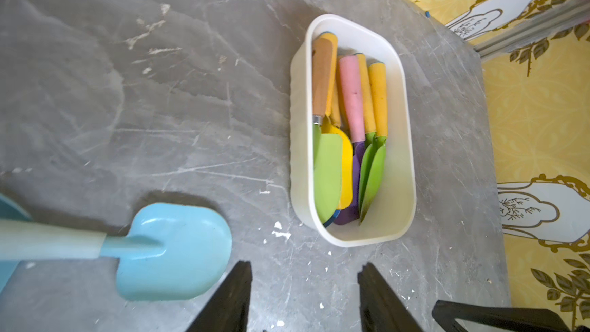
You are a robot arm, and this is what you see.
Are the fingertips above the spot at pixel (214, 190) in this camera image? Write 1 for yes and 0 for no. 0
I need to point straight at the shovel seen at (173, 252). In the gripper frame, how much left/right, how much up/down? left 0.115 metres; down 0.085 metres
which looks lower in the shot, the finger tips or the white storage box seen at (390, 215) the finger tips
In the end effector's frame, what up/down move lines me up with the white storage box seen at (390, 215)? down 0.123 metres
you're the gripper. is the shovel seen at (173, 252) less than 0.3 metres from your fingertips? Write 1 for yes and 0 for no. 1
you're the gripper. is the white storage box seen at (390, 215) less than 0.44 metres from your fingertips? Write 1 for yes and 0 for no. 1
